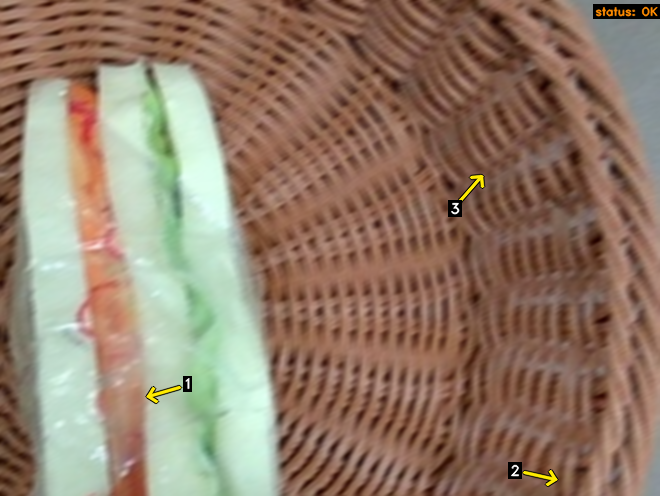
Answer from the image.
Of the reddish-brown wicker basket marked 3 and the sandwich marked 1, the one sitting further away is the reddish-brown wicker basket.
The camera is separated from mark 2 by 23.5 centimeters.
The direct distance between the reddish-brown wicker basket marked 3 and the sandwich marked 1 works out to 12.5 centimeters.
